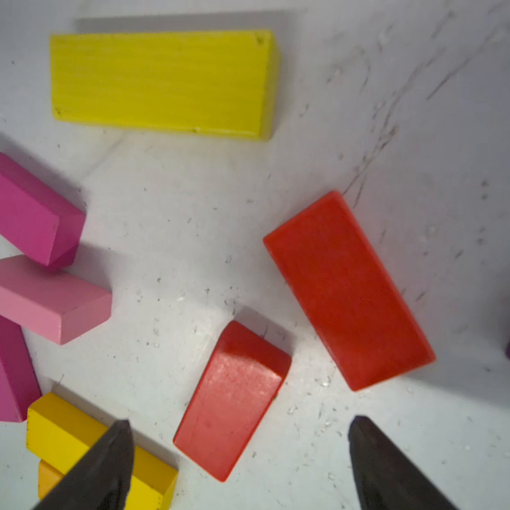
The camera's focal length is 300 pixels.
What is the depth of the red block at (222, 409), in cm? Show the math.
True size: about 6.2 cm
Edge pixels: (192, 460), (264, 339)
Size in pixels = sqrt((264 - 192)^2 + (460 - 339)^2) = 141 px
Depth = focal length * true size / size in pixels = 300 * 6.2 / 141 = 13.2 cm
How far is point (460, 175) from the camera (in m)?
0.094
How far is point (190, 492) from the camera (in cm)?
16.0
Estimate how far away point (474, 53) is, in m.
0.087
